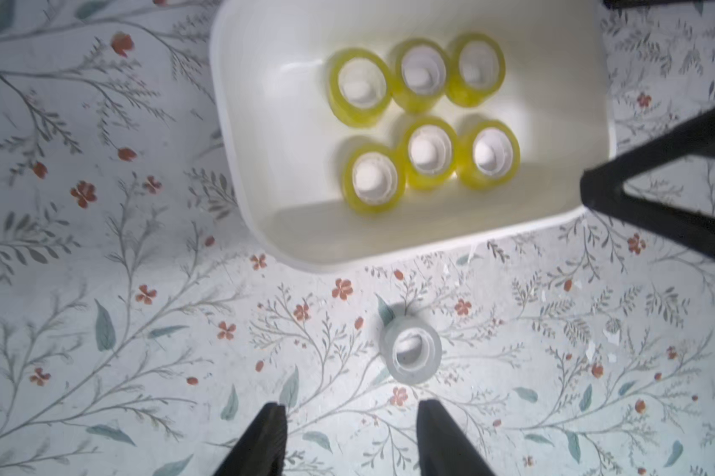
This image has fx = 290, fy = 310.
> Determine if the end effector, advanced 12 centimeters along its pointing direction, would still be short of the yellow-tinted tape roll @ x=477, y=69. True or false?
true
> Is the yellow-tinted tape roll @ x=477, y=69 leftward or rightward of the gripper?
Easy: right.
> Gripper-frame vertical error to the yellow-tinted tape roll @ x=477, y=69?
Go 10.8 centimeters up.
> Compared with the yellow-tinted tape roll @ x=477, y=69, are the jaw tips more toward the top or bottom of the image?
The jaw tips are closer to the bottom edge than the yellow-tinted tape roll @ x=477, y=69.
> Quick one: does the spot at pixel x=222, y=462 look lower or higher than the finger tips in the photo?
The spot at pixel x=222, y=462 is lower in the photo.
